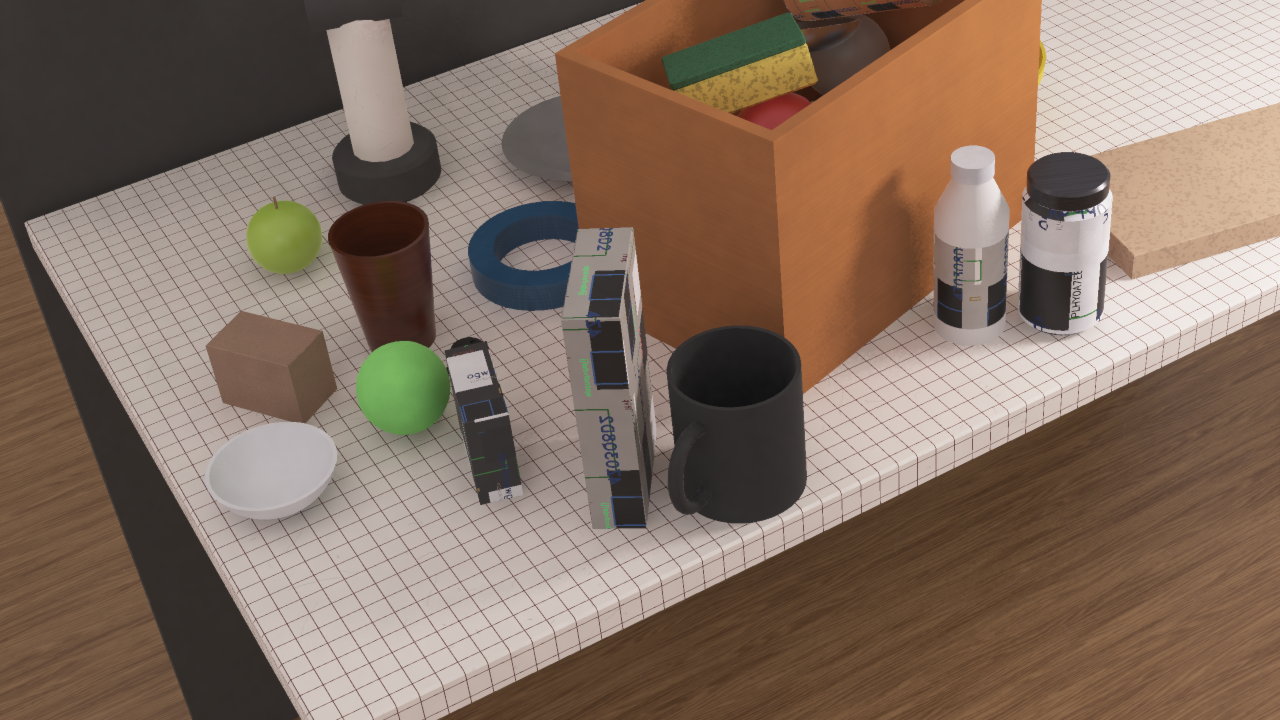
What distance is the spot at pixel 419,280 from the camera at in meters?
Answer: roughly 1.36 m
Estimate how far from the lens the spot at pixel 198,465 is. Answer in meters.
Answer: roughly 1.32 m
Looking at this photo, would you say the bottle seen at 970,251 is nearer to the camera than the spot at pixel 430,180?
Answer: yes
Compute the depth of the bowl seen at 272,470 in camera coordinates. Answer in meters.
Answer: roughly 1.30 m
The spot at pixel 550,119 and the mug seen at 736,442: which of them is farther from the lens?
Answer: the spot at pixel 550,119
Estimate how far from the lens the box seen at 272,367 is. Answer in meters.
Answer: roughly 1.32 m
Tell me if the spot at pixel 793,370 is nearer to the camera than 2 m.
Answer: yes
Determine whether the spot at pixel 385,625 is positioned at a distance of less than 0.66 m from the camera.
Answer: no
